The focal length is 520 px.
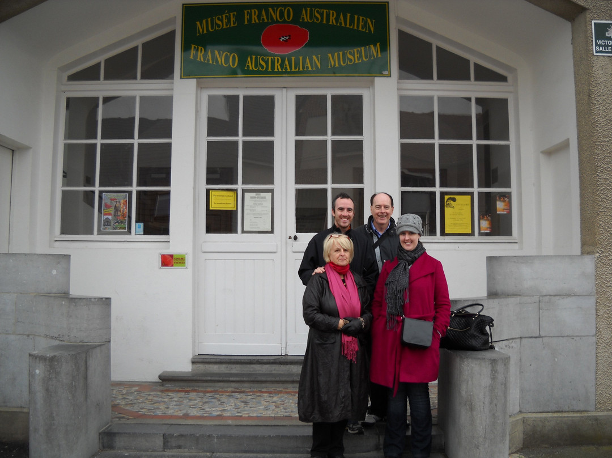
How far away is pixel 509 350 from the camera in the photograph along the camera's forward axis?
4.04 metres

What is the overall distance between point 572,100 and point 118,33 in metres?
4.72

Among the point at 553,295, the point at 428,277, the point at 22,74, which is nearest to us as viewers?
the point at 428,277

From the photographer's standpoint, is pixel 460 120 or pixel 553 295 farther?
pixel 460 120

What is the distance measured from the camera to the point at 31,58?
557cm

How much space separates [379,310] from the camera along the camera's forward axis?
11.9 ft

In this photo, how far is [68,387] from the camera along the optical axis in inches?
143

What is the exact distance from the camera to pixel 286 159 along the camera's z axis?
569 centimetres

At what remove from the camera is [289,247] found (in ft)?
18.4

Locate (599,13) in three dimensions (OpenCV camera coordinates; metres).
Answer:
(2.49, -1.83, 4.43)

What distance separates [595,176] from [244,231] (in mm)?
3375

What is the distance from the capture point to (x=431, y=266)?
136 inches

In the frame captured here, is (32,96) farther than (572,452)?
Yes

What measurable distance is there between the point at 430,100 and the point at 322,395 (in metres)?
3.71

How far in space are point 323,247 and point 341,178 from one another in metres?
2.15

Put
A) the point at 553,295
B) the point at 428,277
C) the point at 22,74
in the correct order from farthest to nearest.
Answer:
1. the point at 22,74
2. the point at 553,295
3. the point at 428,277

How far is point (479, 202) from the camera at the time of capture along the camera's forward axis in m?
5.70

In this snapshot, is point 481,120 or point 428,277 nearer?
point 428,277

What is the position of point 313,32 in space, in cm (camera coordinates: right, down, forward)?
(8, -212, 561)

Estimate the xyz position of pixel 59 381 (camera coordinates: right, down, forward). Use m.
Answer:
(-1.71, 1.06, 3.62)

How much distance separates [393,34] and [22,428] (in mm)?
5094

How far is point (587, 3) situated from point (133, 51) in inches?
180

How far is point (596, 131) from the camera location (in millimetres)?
4293
